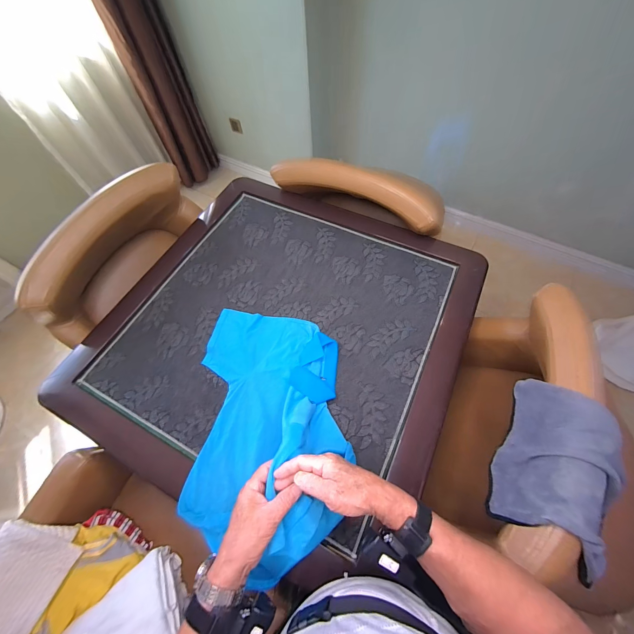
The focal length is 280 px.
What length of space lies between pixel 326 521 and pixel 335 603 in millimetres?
216

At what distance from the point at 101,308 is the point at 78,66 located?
4.748 feet

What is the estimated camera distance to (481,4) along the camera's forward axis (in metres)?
1.270

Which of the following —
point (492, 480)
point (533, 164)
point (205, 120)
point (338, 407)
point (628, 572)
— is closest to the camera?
point (492, 480)

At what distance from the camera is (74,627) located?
642 mm

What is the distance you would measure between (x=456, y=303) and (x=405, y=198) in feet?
1.090

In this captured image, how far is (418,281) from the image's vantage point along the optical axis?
2.740ft

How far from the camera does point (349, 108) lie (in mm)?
1771

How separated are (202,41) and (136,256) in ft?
4.842

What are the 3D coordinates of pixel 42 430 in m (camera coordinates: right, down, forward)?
(-1.341, 0.555, 1.373)

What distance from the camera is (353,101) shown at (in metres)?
1.733

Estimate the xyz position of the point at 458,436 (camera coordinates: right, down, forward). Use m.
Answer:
(0.443, 0.375, 0.879)

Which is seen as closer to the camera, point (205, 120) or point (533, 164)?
point (533, 164)

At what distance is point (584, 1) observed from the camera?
44.26 inches

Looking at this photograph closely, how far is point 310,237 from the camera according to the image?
94.2 cm

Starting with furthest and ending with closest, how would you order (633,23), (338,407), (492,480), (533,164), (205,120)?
(205,120)
(533,164)
(633,23)
(338,407)
(492,480)

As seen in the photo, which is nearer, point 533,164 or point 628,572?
point 628,572

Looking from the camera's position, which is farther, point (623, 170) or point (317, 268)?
point (623, 170)

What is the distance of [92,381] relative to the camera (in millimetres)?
732

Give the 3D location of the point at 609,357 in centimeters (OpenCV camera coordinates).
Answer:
(143.3, 19.9, 137.6)

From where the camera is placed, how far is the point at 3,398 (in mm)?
1499

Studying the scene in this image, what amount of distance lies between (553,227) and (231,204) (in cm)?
179.0

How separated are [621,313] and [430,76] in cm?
160.2
